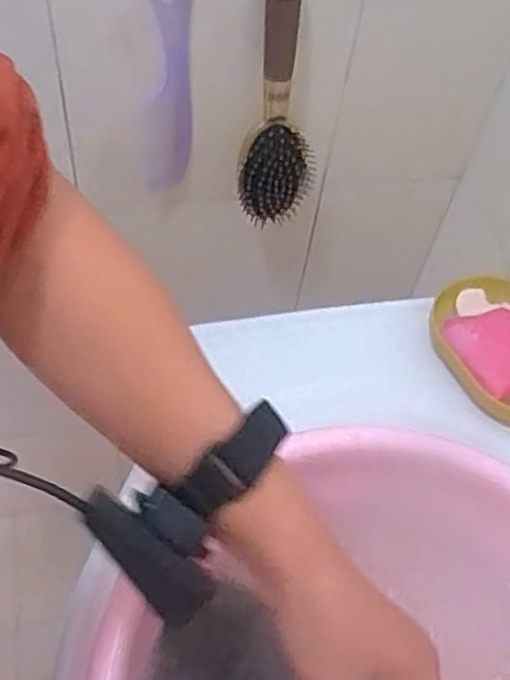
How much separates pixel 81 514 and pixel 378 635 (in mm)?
148

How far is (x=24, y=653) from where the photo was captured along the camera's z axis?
115.2 centimetres

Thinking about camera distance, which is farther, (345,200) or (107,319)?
(345,200)

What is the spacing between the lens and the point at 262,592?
1.105 ft

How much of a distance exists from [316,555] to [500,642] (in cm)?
21.9

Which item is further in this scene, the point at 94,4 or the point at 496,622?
the point at 94,4

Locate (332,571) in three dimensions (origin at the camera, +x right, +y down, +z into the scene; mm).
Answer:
(34, 105, 339)

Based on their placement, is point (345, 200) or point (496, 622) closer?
point (496, 622)

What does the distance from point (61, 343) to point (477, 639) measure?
0.35 metres

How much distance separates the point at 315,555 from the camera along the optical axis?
1.109 ft

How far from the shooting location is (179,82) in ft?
1.91

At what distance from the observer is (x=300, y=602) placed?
336 millimetres

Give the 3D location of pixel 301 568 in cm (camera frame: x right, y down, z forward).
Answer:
(2.0, 10.4, 33.7)

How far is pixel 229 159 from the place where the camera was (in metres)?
0.69

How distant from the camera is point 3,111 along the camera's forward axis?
0.823ft

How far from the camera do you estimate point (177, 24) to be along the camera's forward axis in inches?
21.15

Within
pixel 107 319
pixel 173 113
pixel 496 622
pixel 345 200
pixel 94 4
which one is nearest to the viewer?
pixel 107 319

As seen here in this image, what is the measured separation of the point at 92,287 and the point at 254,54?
0.36 metres

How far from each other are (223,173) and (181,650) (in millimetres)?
441

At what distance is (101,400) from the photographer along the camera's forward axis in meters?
0.33

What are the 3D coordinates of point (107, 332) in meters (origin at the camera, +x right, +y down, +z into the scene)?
(-0.067, -0.004, 0.314)

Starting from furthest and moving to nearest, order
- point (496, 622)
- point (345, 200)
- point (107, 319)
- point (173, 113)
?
1. point (345, 200)
2. point (173, 113)
3. point (496, 622)
4. point (107, 319)

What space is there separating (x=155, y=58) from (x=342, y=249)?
0.34 metres
